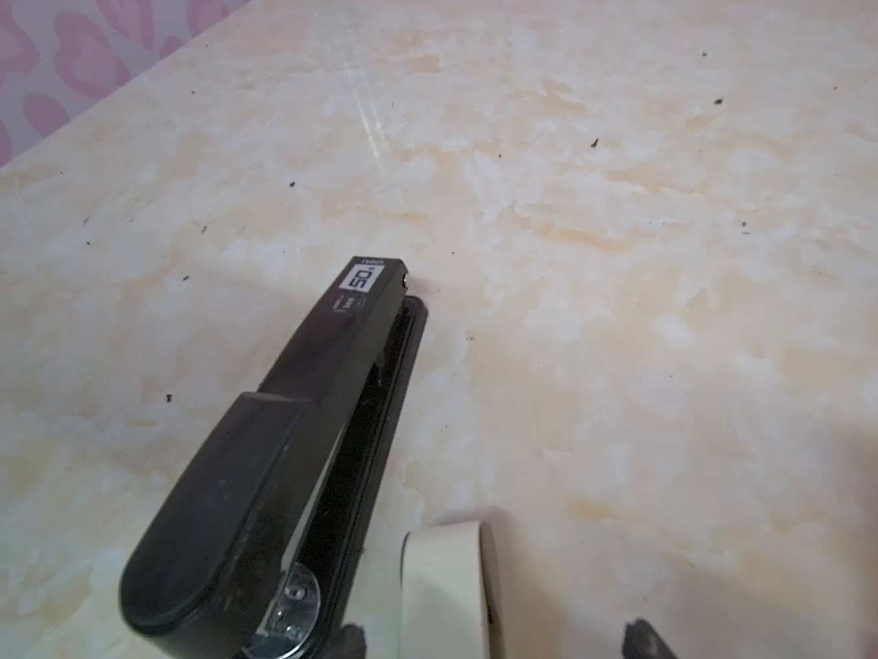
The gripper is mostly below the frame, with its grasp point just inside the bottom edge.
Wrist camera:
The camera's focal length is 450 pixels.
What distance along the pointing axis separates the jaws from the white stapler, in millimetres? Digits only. 11
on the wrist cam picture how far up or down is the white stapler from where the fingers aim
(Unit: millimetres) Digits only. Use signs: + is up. -17
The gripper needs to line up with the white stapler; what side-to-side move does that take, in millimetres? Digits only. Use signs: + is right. -9
